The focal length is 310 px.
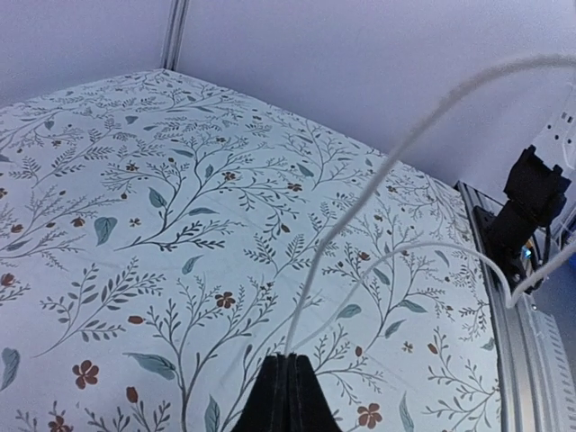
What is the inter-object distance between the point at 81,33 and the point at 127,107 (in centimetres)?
21.9

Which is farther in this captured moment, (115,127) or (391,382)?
(115,127)

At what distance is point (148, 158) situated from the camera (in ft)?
1.023

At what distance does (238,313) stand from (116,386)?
0.093 m

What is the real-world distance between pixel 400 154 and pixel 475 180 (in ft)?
0.583

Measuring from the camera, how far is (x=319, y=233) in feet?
0.963

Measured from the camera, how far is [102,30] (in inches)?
17.82

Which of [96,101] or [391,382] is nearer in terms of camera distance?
[391,382]

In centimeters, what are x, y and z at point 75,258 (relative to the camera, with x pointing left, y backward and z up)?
(15.1, -18.4, -3.4)

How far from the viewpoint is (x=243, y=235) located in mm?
260

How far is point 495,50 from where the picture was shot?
43.1cm

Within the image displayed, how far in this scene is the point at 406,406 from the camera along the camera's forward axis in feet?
0.545

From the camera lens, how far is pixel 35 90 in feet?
1.263

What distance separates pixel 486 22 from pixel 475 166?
29.6 centimetres

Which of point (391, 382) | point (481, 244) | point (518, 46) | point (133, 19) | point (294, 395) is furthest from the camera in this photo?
point (133, 19)

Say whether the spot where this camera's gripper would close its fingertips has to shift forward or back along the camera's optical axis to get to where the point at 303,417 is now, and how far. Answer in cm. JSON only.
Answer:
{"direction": "back", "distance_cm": 3.5}

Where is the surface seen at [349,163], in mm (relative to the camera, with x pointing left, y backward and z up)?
(-98, -457, 74)

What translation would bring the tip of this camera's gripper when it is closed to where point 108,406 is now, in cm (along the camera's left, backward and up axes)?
(9.3, -2.6, -5.0)

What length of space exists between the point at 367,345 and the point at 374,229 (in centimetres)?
15.3

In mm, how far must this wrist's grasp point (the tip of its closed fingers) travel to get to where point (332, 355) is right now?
109

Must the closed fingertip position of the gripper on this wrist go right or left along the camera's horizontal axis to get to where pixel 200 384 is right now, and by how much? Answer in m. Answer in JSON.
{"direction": "left", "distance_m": 0.048}

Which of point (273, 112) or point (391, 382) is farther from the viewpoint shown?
point (273, 112)

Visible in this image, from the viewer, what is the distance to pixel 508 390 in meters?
0.185

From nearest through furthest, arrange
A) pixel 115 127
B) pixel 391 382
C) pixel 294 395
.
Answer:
pixel 294 395, pixel 391 382, pixel 115 127

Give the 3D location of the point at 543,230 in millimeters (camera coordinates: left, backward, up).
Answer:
(-516, -464, -38)

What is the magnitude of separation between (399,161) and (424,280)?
314mm

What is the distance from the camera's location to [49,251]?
0.180 m
